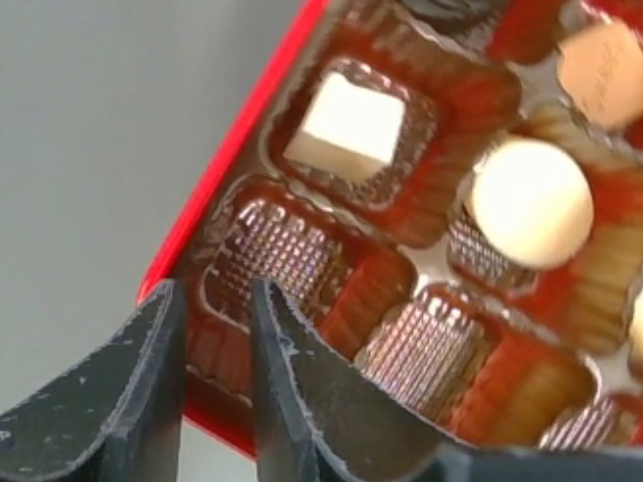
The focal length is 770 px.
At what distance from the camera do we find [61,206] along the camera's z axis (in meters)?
0.200

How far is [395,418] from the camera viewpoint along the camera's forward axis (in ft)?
0.288

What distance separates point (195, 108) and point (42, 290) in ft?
0.210

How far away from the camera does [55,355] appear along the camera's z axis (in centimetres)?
20.3

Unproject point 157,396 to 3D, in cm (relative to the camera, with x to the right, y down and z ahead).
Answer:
(-2.1, 2.0, 9.7)

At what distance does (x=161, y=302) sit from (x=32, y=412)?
0.151ft

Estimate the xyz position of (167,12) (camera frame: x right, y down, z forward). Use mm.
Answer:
(-41, -61, 199)

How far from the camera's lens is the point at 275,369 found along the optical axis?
0.334ft

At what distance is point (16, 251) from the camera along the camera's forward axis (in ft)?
0.655

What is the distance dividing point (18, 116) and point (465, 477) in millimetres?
189

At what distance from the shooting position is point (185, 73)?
0.201m

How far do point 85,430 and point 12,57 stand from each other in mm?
148

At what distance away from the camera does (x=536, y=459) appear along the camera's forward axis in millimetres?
36

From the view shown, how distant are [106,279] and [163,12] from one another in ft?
0.240

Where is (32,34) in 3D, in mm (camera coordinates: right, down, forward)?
(-77, -55, 196)

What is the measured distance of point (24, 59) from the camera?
19.6cm

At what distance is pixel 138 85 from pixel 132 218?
36 millimetres

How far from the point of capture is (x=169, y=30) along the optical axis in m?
0.200
